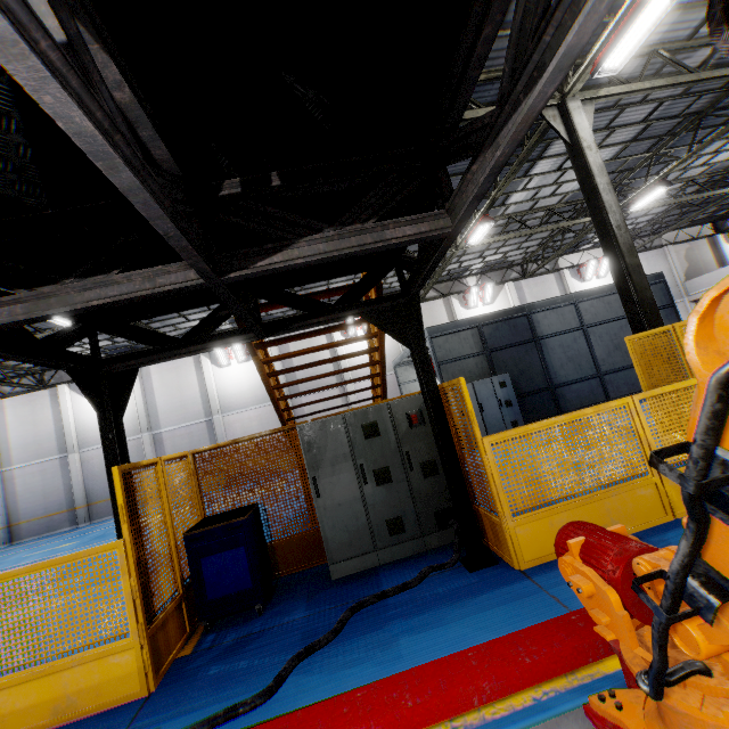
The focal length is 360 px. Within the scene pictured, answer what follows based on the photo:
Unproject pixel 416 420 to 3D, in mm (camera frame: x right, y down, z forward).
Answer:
(776, 845, 5461)

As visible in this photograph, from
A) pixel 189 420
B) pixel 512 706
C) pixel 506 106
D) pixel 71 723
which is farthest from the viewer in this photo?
pixel 189 420

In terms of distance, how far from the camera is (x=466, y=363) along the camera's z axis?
13344 mm

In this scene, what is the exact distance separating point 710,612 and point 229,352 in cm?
2309

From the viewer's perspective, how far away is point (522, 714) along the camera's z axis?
7.75ft

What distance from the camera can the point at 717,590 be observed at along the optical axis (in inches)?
42.8

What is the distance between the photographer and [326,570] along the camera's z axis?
18.0 feet

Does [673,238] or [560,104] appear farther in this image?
[673,238]

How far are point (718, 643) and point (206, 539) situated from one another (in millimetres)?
4891

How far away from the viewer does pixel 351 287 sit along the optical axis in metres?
4.95

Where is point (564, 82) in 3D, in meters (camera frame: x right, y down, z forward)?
(4.68, -6.60, 8.53)

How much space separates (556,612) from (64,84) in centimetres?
466

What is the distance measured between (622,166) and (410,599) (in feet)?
59.9

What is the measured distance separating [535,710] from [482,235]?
47.8ft

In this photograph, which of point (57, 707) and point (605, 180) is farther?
point (605, 180)

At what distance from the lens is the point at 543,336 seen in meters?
13.7

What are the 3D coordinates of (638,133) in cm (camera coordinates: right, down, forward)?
(972, -818, 1293)

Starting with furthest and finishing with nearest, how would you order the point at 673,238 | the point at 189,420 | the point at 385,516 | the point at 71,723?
the point at 673,238, the point at 189,420, the point at 385,516, the point at 71,723

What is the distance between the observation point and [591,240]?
78.1 feet

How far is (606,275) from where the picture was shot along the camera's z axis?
989 inches

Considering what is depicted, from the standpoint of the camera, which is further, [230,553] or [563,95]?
[563,95]

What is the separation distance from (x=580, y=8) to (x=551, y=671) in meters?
3.15

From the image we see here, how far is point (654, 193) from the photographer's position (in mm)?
14734
